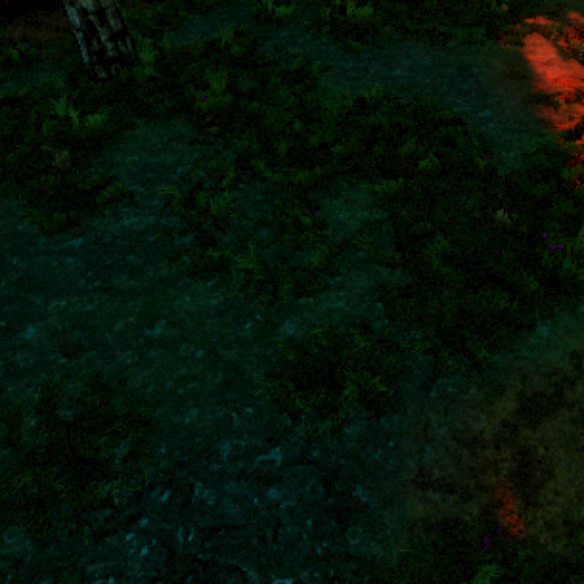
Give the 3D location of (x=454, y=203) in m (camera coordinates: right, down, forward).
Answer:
(1.44, -0.78, 5.20)

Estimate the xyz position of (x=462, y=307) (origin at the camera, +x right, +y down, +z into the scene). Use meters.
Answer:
(1.26, 0.10, 4.42)

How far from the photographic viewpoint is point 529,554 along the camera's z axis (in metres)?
3.53

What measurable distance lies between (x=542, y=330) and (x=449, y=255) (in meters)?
0.92

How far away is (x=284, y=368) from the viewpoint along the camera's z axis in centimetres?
432

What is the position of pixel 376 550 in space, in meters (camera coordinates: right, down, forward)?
(0.49, 1.37, 3.61)

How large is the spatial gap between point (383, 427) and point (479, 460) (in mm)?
614

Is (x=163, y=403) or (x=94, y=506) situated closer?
(x=94, y=506)

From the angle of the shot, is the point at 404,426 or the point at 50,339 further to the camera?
the point at 50,339

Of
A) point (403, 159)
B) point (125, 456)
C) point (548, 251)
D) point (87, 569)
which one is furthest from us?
point (403, 159)

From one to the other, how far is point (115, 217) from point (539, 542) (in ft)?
13.3

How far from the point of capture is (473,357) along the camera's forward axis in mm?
4181

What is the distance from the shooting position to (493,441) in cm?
389

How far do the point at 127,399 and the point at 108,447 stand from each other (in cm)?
32

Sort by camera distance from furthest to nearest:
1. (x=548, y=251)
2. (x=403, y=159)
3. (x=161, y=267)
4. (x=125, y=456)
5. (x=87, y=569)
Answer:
(x=403, y=159)
(x=161, y=267)
(x=548, y=251)
(x=125, y=456)
(x=87, y=569)

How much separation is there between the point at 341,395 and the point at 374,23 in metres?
5.44

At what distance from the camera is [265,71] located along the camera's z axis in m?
6.96

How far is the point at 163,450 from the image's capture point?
4.02 m

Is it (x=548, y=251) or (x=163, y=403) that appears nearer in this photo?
(x=163, y=403)

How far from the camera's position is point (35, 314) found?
4866 millimetres

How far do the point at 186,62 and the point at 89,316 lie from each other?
12.9 ft

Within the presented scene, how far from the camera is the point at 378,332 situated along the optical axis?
175 inches

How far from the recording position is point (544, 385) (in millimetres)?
4067
